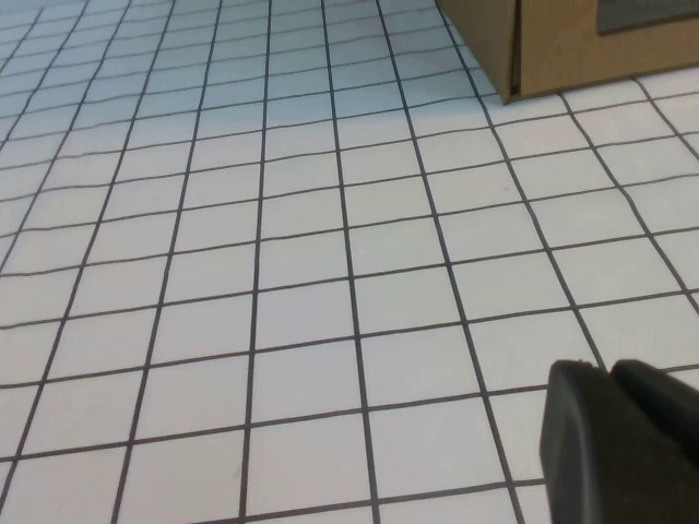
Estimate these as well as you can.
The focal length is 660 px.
The surface at [68, 76] appears at a camera distance of 44.6 cm.
The camera depth at the surface at [644, 36] is 33.1 cm.
The distance from the camera to the surface at [102, 123] is 38.9 cm.
From the camera's viewpoint, the closer of the surface at [149, 316] and the surface at [403, 453] is the surface at [403, 453].
From the lens, the surface at [639, 230] is about 26.2 cm away.
The surface at [102, 123] lies at a distance from the surface at [639, 230] of about 29.5 cm.
Relative to the camera, the surface at [228, 294] sits at a depth of 26.6 cm.
